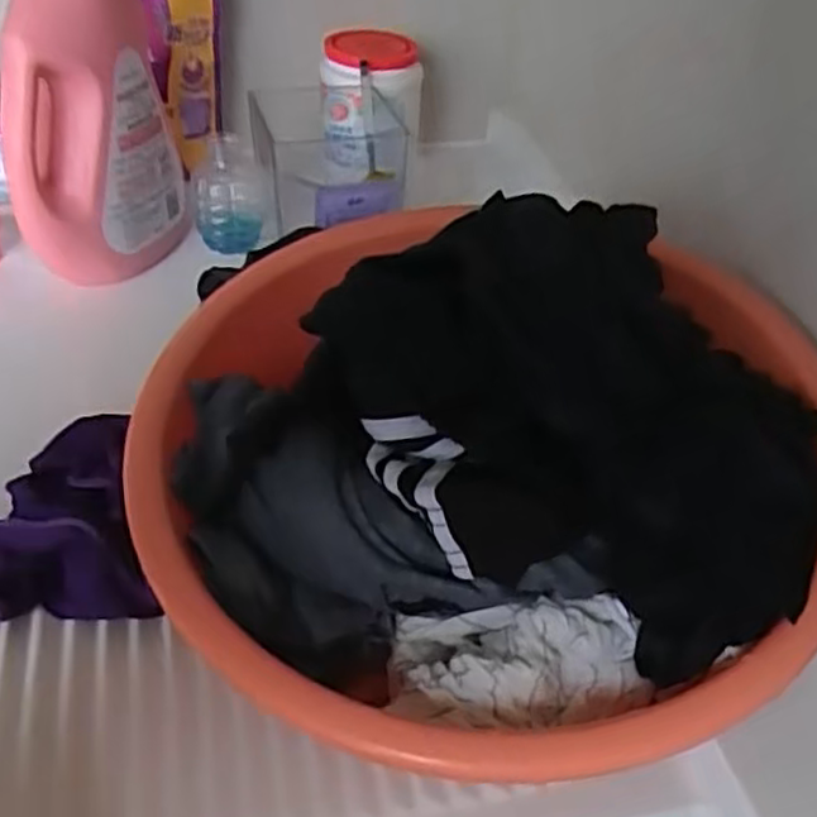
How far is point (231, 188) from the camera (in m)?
0.723
